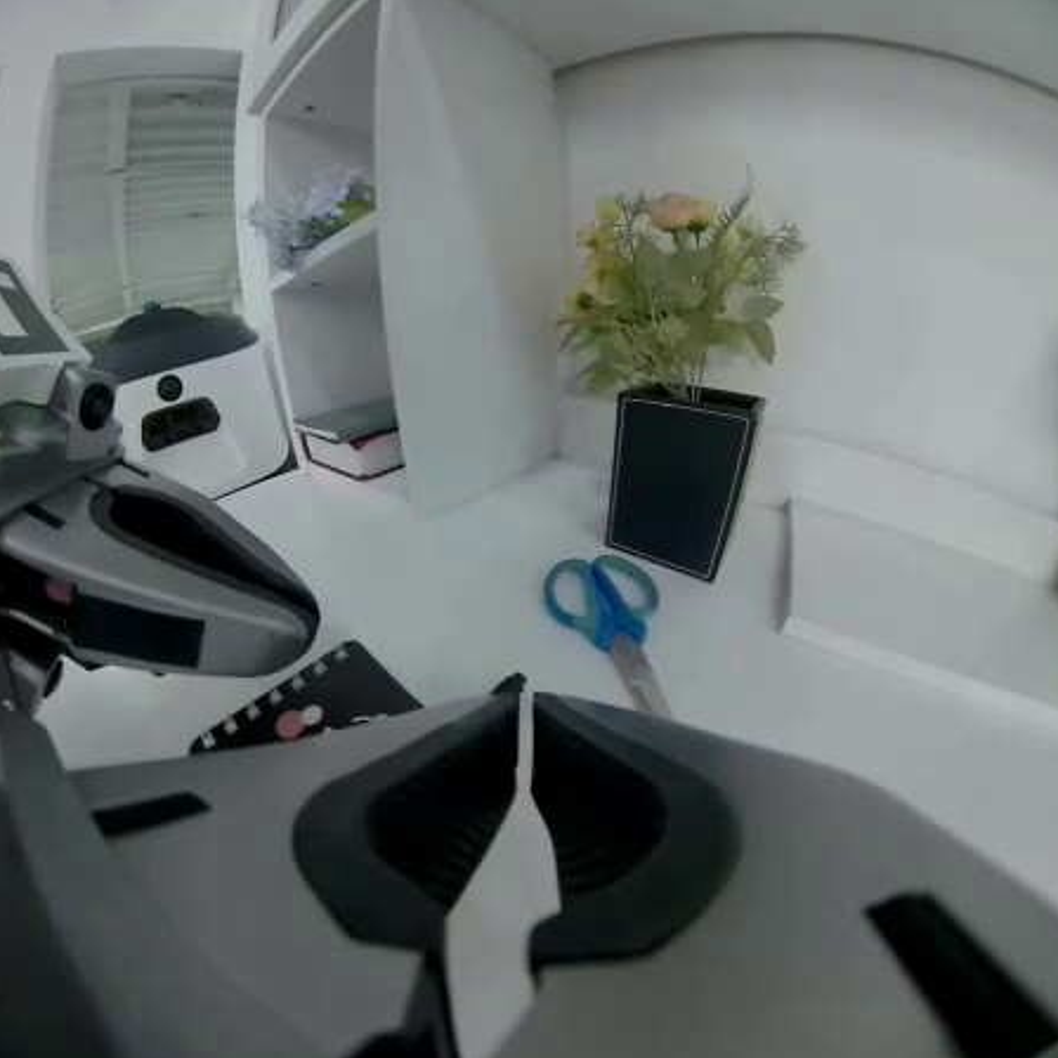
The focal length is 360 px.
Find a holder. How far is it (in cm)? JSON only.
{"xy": [686, 485], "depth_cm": 21.6}
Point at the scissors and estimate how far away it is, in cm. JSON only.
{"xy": [603, 603], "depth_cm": 20.7}
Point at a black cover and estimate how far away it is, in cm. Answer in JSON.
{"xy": [289, 709], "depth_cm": 13.7}
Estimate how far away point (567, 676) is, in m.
0.172
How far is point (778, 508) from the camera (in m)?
0.328
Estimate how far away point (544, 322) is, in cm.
37.3
